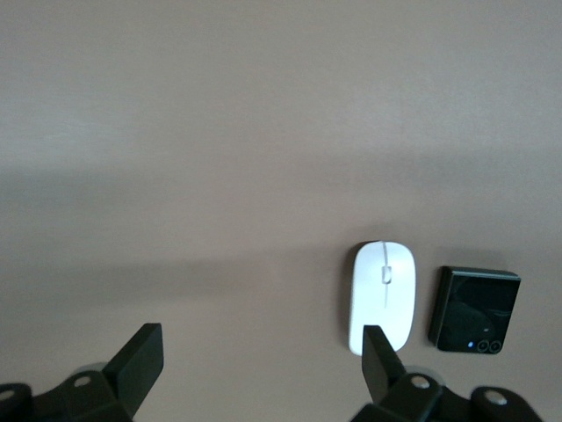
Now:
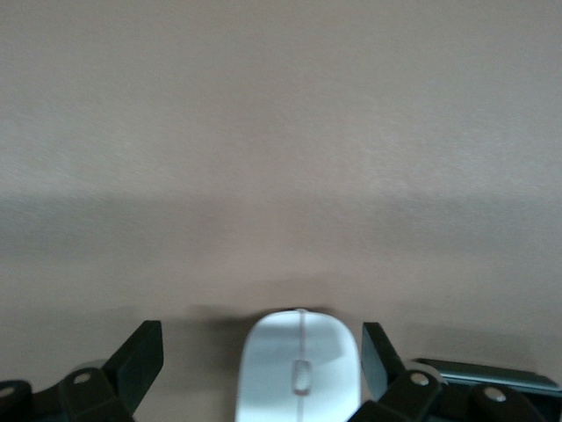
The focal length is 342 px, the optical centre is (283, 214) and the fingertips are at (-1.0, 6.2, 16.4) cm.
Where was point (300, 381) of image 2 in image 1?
[386, 277]
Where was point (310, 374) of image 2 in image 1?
[391, 273]
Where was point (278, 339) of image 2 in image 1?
[373, 256]
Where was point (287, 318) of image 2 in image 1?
[376, 244]
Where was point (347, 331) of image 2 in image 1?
[409, 250]
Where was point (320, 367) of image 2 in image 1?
[396, 268]
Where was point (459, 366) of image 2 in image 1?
[464, 268]
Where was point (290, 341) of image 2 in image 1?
[378, 256]
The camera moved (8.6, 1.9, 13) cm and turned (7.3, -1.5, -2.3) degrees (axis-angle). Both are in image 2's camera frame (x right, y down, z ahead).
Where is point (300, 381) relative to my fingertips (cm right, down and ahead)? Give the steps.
Match in image 1: (386, 277)
Lens distortion: small
Without the rotation = (386, 277) rotated by (-7.3, 1.5, 2.3) degrees = (396, 329)
Shift in x = 396 - 300 = 96 px
Pixels from centre = 396 - 283 = 113 px
Depth = (focal length * move right - pixels from centre * move ahead) / shift = (342 * 8.6 - 113 * 13) / 96 = (2941.2 - 1469) / 96 = 1472.2 / 96 = 15.3 cm
Right of the camera = (x - centre x) * depth / focal length = (300 - 283) * 15.3 / 342 = 0.8 cm
Down from the camera = (y - centre y) * depth / focal length = (381 - 214) * 15.3 / 342 = 7.5 cm
From the fingertips = (right, down, depth) - fingertips = (0.8, 7.5, 15.3) - (-1.0, 6.2, 16.4) = (1.8, 1.3, -1.1) cm
Between the fingers? maybe
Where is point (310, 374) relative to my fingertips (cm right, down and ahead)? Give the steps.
Match in image 1: (391, 273)
Lens distortion: small
Without the rotation = (391, 273) rotated by (-7.3, 1.5, 2.3) degrees = (401, 325)
Shift in x = 401 - 310 = 91 px
Pixels from centre = 401 - 283 = 118 px
Depth = (focal length * move right - pixels from centre * move ahead) / shift = (342 * 8.6 - 118 * 13) / 91 = (2941.2 - 1534) / 91 = 1407.2 / 91 = 15.5 cm
Right of the camera = (x - centre x) * depth / focal length = (310 - 283) * 15.5 / 342 = 1.2 cm
Down from the camera = (y - centre y) * depth / focal length = (374 - 214) * 15.5 / 342 = 7.3 cm
From the fingertips = (right, down, depth) - fingertips = (1.2, 7.3, 15.5) - (-1.0, 6.2, 16.4) = (2.2, 1.1, -0.9) cm
Between the fingers? maybe
